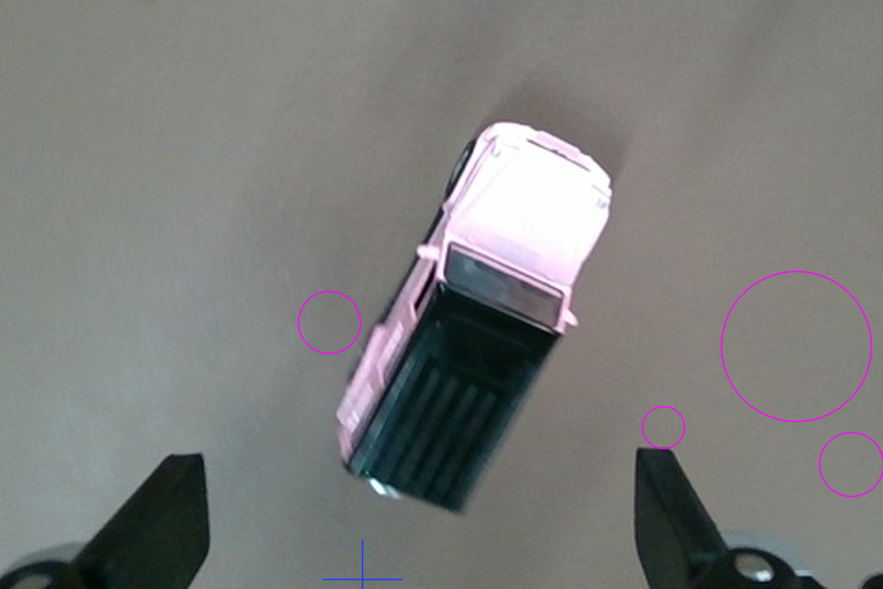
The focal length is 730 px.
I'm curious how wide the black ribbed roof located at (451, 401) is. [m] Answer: 0.040
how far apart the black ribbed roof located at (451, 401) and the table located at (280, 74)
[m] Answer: 0.123
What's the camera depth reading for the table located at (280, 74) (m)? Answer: 0.247
